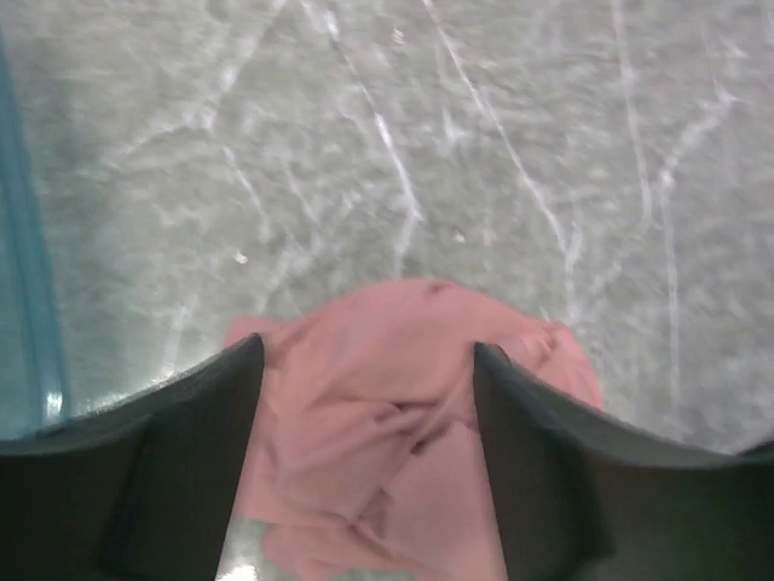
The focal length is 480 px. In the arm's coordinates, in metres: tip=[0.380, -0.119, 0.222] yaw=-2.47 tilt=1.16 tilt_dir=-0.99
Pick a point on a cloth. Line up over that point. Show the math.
Cloth: pixel (364, 469)
Where the gripper would land: (326, 384)
Offset right in the image ≈ 0.024 m
Offset up in the image ≈ -0.047 m
Image right, in the arm's axes = (cos(yaw), sin(yaw)) = (cos(-2.47), sin(-2.47)) = (-0.783, -0.622)
Image up, in the arm's axes = (-sin(yaw), cos(yaw)) = (0.622, -0.783)
Move = offset right · image right + offset up · image up = 0.024 · (-0.783, -0.622) + (-0.047) · (0.622, -0.783) = (-0.048, 0.022) m
Target = tip + move = (0.380, -0.119) + (-0.048, 0.022) = (0.332, -0.097) m
Distance to move = √((-0.048)² + 0.022²) = 0.053 m
Lined up already (within 0.02 m)? 0.053 ≥ 0.02, so no
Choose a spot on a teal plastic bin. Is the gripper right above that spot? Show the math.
Teal plastic bin: pixel (33, 392)
Where the gripper would land: (326, 384)
Offset right in the image ≈ -0.188 m
Offset up in the image ≈ -0.007 m
Image right, in the arm's axes = (cos(yaw), sin(yaw)) = (cos(-2.47), sin(-2.47)) = (-0.783, -0.622)
Image up, in the arm's axes = (-sin(yaw), cos(yaw)) = (0.622, -0.783)
Move = offset right · image right + offset up · image up = -0.188 · (-0.783, -0.622) + (-0.007) · (0.622, -0.783) = (0.143, 0.122) m
Target = tip + move = (0.380, -0.119) + (0.143, 0.122) = (0.523, 0.003) m
Distance to move = √(0.143² + 0.122²) = 0.188 m
Lined up (within 0.02 m)? 0.188 ≥ 0.02, so no
